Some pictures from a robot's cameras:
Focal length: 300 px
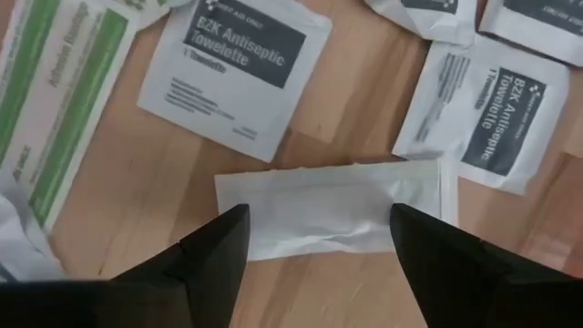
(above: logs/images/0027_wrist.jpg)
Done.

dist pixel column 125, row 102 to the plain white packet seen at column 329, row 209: 3.3 in
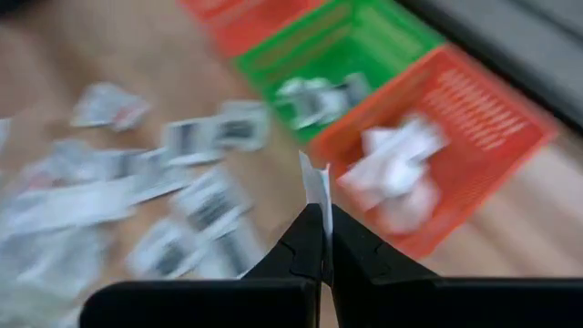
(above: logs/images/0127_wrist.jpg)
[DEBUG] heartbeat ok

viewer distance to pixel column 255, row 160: 11.3 in
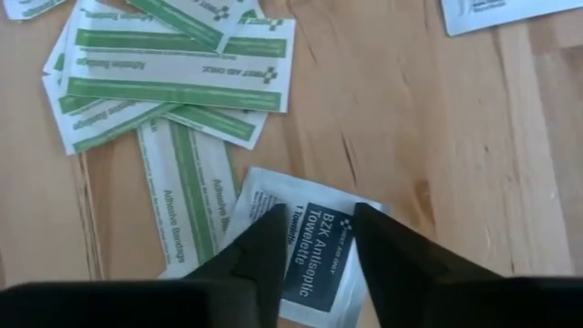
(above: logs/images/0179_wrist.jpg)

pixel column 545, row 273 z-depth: 4.2 in
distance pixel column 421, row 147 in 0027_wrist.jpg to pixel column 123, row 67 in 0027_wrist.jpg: 4.4 in
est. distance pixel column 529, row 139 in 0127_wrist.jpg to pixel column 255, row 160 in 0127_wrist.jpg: 9.1 in
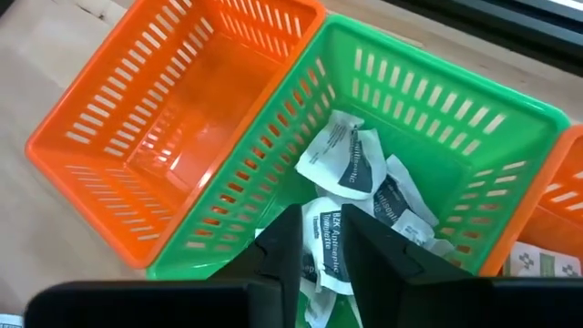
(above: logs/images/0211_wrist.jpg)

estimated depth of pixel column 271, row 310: 1.9 in
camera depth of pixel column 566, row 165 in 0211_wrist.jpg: 4.7 in
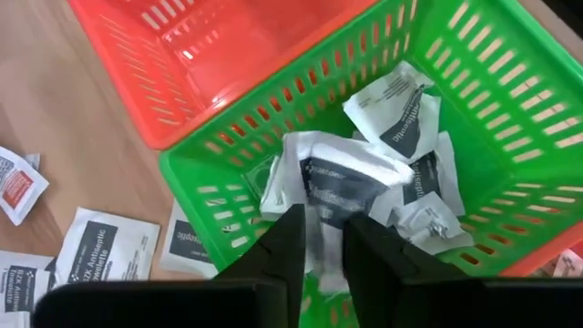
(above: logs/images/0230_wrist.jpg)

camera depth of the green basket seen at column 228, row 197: 5.8 in
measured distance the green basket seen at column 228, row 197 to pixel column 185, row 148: 1.3 in
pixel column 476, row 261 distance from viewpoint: 4.5 in
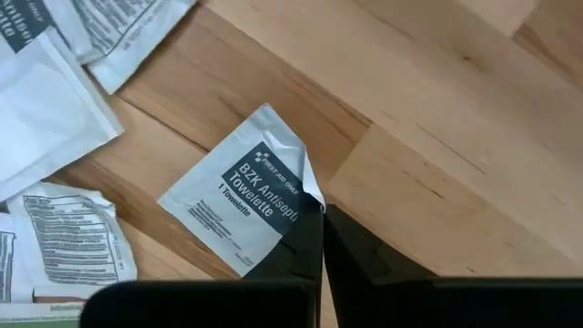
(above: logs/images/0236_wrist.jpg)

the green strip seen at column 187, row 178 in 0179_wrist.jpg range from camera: 4.5 in
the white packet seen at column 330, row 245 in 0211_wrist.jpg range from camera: 5.9 in
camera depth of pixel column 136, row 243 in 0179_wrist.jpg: 4.6 in
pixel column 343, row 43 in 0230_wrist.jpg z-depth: 5.0 in
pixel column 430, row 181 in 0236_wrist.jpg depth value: 4.1 in
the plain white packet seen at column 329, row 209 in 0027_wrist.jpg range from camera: 4.5 in
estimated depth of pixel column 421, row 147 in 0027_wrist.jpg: 4.4 in
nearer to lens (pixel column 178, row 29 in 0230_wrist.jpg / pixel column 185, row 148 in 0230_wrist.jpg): Pixel column 185, row 148 in 0230_wrist.jpg
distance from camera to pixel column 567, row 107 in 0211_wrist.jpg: 6.3 in
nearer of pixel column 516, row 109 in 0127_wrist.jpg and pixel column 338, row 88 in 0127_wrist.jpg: Pixel column 516, row 109 in 0127_wrist.jpg
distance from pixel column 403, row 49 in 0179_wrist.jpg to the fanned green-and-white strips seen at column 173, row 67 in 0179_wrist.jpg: 3.3 in
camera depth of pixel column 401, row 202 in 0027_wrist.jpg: 4.5 in
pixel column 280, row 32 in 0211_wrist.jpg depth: 6.9 in
